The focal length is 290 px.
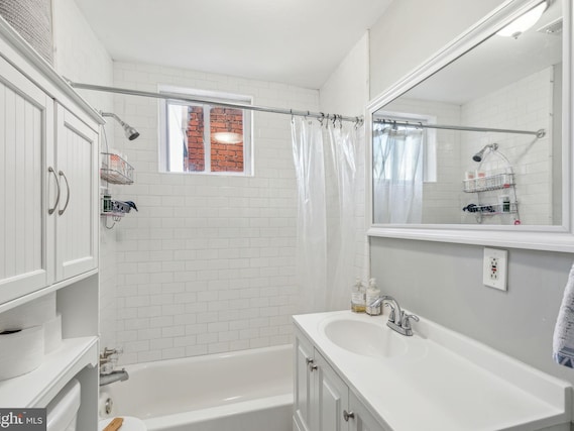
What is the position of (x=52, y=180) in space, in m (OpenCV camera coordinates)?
(-0.69, -0.10, 0.90)

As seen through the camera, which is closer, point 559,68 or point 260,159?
point 559,68

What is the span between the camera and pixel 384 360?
109 centimetres

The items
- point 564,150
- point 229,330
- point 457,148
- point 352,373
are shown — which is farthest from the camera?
point 229,330

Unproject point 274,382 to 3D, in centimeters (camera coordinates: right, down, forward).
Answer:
(-10, 138, 245)

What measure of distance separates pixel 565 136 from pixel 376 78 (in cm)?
123

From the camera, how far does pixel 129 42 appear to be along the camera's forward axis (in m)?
2.08

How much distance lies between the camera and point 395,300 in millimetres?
1526

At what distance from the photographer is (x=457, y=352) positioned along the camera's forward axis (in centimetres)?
113

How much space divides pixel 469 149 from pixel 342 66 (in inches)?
57.3

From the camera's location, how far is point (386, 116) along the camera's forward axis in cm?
168

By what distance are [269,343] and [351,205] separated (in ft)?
4.80

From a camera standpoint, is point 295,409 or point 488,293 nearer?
point 488,293

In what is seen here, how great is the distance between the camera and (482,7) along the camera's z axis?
107 cm

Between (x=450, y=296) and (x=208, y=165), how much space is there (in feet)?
6.95

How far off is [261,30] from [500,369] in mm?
2161

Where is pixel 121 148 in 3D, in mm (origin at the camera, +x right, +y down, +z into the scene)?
(-1255, -507, 2299)

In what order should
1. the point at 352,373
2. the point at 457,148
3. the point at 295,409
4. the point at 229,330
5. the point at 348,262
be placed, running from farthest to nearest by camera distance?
the point at 229,330 > the point at 348,262 > the point at 295,409 > the point at 457,148 > the point at 352,373

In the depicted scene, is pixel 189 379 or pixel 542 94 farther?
pixel 189 379

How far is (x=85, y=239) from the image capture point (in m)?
1.16

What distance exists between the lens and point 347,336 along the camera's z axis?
5.02 feet

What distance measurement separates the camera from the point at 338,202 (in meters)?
2.03

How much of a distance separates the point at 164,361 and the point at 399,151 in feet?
7.47
